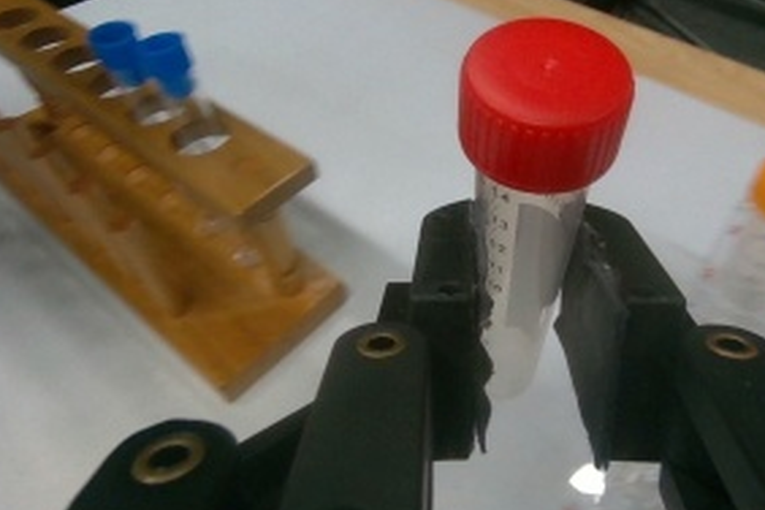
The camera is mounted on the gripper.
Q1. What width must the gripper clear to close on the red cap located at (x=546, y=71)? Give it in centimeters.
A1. 1.7 centimeters

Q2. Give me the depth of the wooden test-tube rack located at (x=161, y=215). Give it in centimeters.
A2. 29.1 centimeters

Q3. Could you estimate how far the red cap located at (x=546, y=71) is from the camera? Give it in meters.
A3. 0.061 meters

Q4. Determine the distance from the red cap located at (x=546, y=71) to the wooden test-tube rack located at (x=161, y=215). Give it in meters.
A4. 0.279 meters

